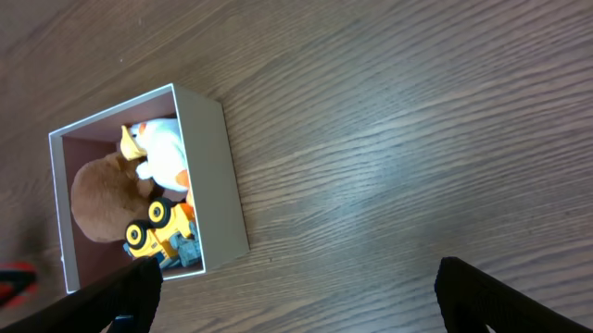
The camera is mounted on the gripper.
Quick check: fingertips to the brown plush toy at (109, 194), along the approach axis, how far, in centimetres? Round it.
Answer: About 23cm
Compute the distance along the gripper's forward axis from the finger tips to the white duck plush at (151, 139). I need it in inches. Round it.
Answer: About 10in
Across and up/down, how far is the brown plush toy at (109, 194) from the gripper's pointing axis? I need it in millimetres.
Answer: Left: 217mm, down: 105mm
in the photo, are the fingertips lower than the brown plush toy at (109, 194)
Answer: Yes
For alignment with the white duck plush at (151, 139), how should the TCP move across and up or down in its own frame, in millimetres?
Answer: Left: 167mm, down: 46mm
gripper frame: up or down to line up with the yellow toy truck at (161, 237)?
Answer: Down
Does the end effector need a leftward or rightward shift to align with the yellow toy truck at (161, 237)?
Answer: Left
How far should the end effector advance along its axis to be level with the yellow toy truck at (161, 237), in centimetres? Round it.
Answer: About 20cm
